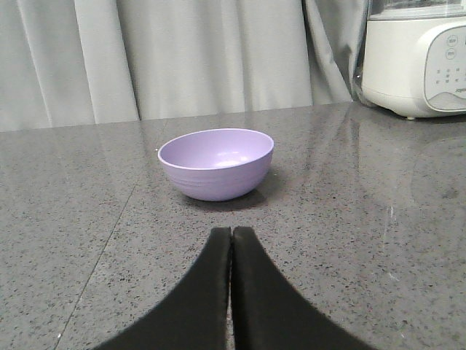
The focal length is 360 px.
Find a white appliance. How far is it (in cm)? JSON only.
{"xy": [415, 50], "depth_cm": 57.4}
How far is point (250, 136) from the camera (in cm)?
46.0
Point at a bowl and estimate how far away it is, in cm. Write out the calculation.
Pixel: (230, 170)
Endpoints: (162, 164), (269, 164)
Apparent size = 269 - 162 = 107 px
Physical size ≈ 11.5 cm
Distance = focal length × physical size / apparent size = 360 × 11.5 / 107 = 38.7 cm
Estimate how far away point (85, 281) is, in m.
0.306
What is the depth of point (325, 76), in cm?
78.9
